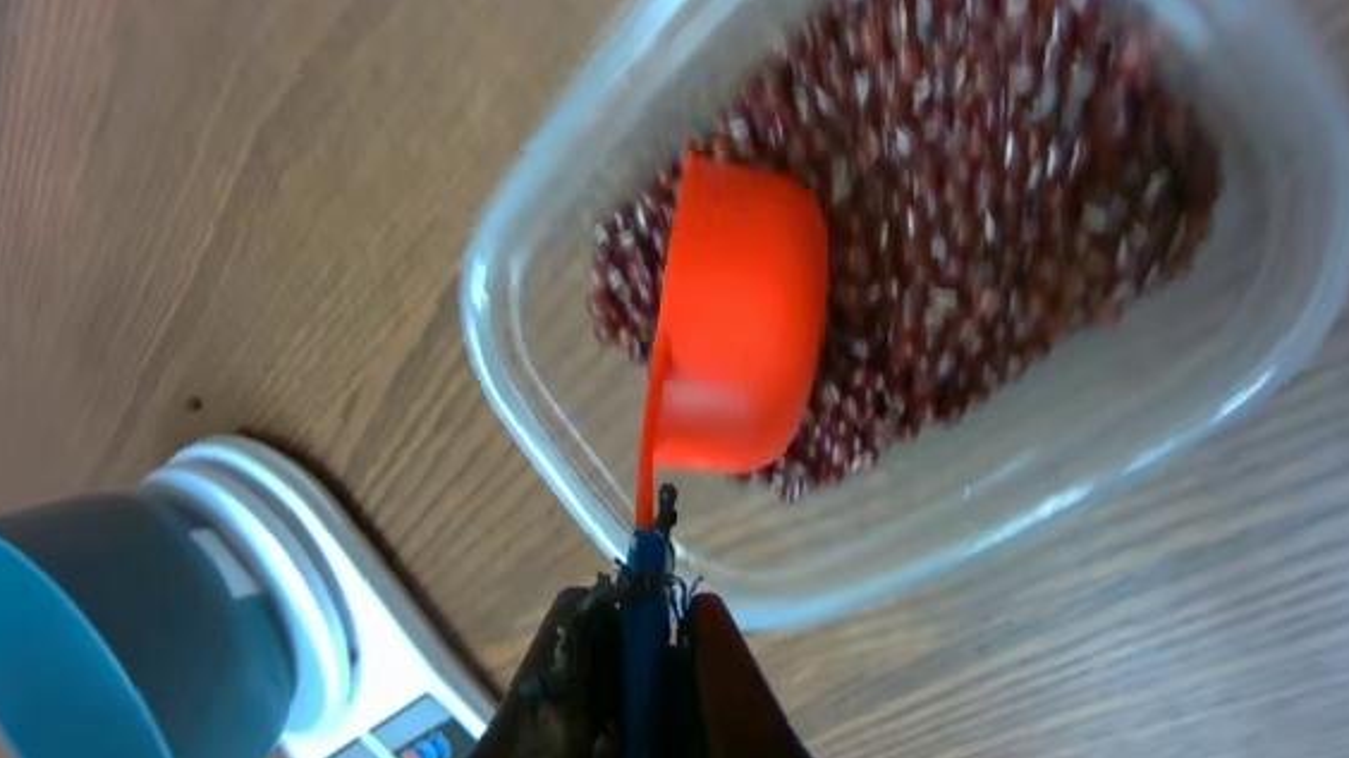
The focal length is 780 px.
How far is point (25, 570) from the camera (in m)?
0.356
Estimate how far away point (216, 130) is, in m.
0.315
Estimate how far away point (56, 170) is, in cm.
38.0
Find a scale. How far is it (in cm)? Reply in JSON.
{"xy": [393, 708], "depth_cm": 34.7}
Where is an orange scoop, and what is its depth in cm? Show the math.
Pixel: (745, 288)
Endpoints: (716, 472), (764, 172)
Apparent size = sqrt((764 - 716)^2 + (472 - 172)^2) = 304 px
True size: about 6.5 cm
Distance = focal length * true size / apparent size = 780 * 6.5 / 304 = 16.7 cm
